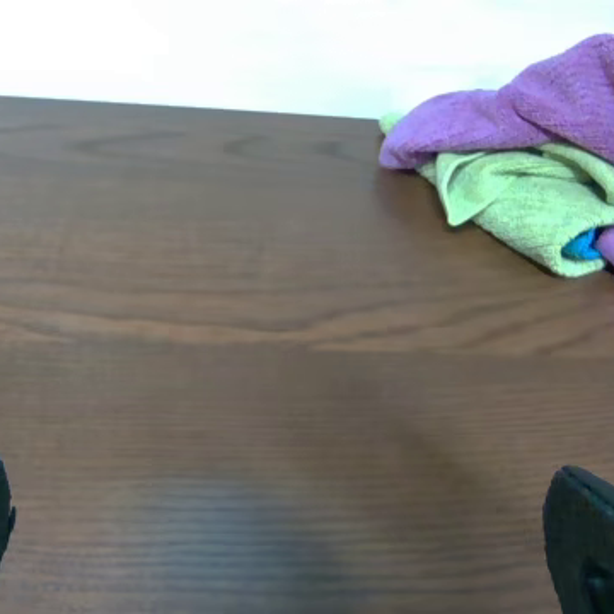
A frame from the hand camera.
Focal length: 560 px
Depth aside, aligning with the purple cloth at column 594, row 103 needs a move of 22.2 centimeters right and 4.0 centimeters up.
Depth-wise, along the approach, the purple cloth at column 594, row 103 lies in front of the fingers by 33.8 centimeters.
